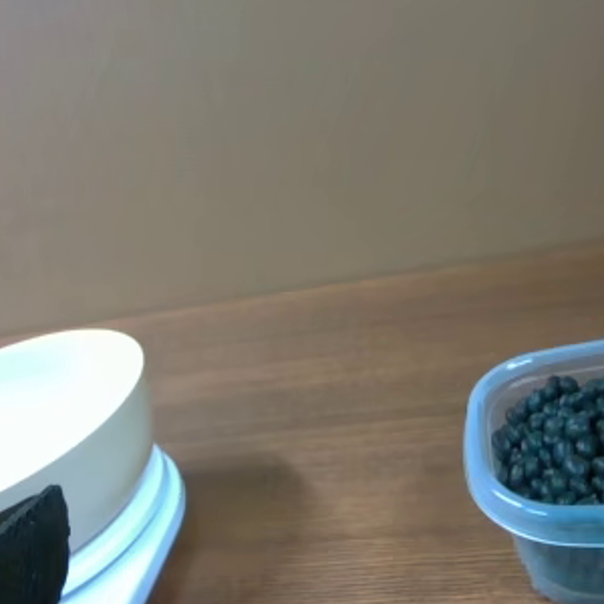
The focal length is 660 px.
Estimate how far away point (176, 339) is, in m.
0.614
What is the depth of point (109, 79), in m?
0.587
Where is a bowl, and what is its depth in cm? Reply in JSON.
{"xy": [27, 421], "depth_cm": 40.4}
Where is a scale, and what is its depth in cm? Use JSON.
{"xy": [117, 562], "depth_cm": 32.5}
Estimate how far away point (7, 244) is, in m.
0.673
